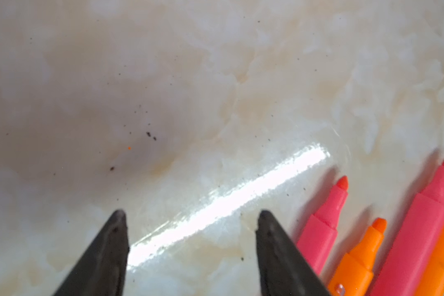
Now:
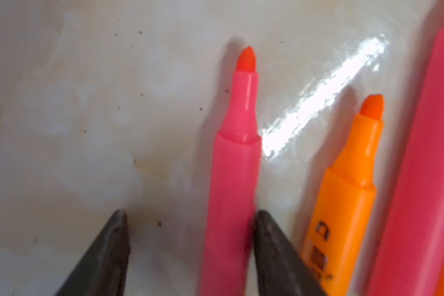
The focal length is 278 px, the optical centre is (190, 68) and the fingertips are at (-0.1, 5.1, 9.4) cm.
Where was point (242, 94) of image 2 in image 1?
[336, 200]
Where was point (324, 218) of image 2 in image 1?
[342, 281]
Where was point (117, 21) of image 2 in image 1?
[259, 129]
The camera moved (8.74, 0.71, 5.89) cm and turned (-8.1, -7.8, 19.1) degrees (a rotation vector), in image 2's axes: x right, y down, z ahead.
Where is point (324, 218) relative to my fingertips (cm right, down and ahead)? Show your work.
Match in image 1: (342, 281)
Lens distortion: small
Corrected for the turn = (342, 281) rotated by (8.1, 7.8, -19.1) degrees = (438, 176)
Shift in x = 438 - 324 = 114 px
Pixels from centre = 438 - 190 = 248 px
Depth = (focal length * move right - pixels from centre * move ahead) / shift = (278 * 8.74 - 248 * 5.89) / 114 = (2429.72 - 1460.72) / 114 = 969 / 114 = 8.5 cm
Right of the camera: about 4.2 cm
Down from the camera: about 4.3 cm
Offset = (right, down, depth) - fingertips = (4.2, 4.3, 8.5) - (-0.1, 5.1, 9.4) = (4.3, -0.8, -0.9) cm
Would closing now pinch that exact spot? maybe
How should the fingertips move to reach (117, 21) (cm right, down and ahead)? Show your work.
Match in image 1: (259, 129)
Lens distortion: small
Corrected for the turn = (259, 129) rotated by (8.1, 7.8, -19.1) degrees = (309, 58)
Shift in x = 309 - 117 = 192 px
Pixels from centre = 309 - 190 = 119 px
Depth = (focal length * move right - pixels from centre * move ahead) / shift = (278 * 8.74 - 119 * 5.89) / 192 = (2429.72 - 700.91) / 192 = 1728.81 / 192 = 9.0 cm
Right of the camera = (x - centre x) * depth / focal length = (117 - 190) * 9.0 / 278 = -2.4 cm
Down from the camera = (y - centre y) * depth / focal length = (21 - 68) * 9.0 / 278 = -1.5 cm
Offset = (right, down, depth) - fingertips = (-2.4, -1.5, 9.0) - (-0.1, 5.1, 9.4) = (-2.3, -6.6, -0.4) cm
Would closing now pinch that exact spot? no
